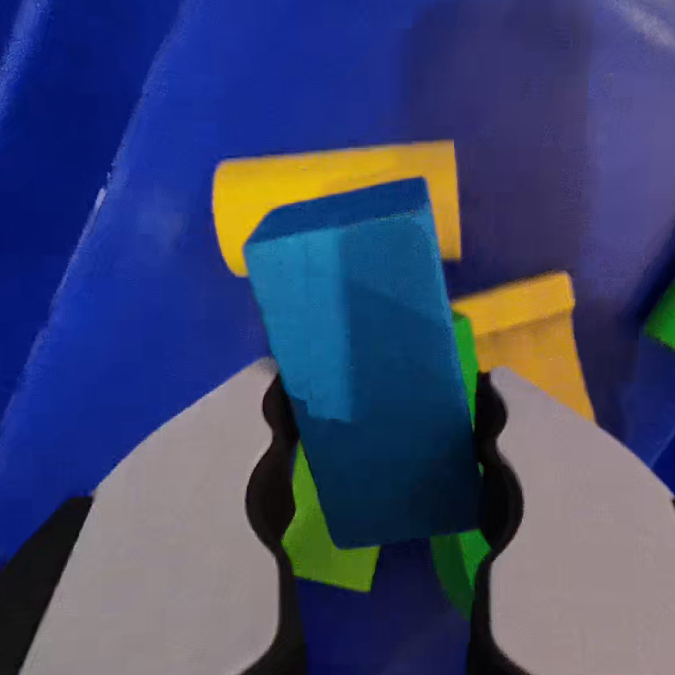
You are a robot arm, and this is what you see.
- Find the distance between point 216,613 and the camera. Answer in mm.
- 76 millimetres
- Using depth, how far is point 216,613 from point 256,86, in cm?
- 16 centimetres
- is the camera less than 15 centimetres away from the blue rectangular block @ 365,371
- yes
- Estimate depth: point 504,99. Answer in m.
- 0.19 metres
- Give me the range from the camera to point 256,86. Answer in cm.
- 21 centimetres
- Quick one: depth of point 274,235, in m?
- 0.11 metres
